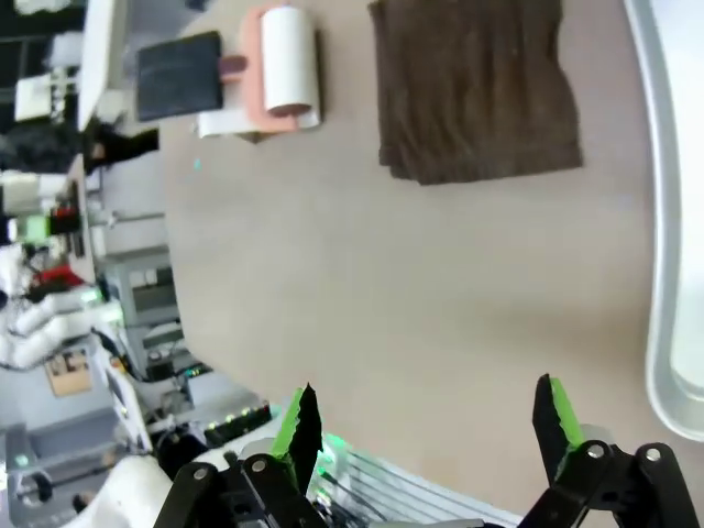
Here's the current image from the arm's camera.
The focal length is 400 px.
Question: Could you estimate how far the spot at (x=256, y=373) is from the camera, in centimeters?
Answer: approximately 55.5 cm

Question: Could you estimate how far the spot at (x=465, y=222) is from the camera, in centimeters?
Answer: approximately 28.5 cm

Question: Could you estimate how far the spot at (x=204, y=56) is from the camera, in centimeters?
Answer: approximately 30.8 cm

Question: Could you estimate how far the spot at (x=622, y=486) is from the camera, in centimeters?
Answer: approximately 6.8 cm

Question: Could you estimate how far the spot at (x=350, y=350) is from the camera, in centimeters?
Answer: approximately 40.1 cm

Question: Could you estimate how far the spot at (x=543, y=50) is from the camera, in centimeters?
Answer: approximately 20.5 cm

